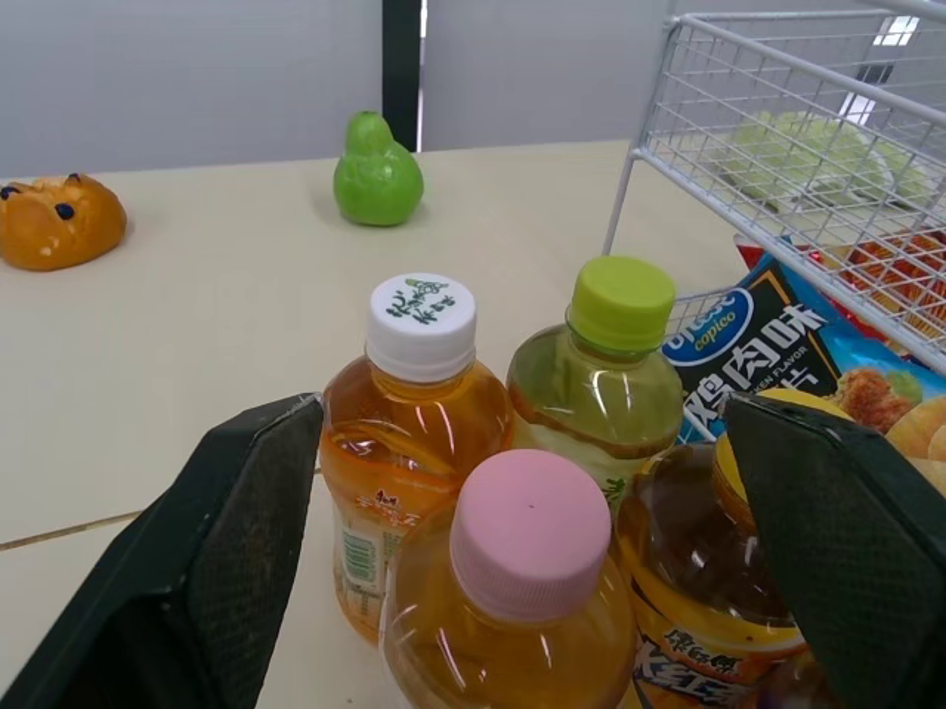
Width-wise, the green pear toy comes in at 0.071 metres.
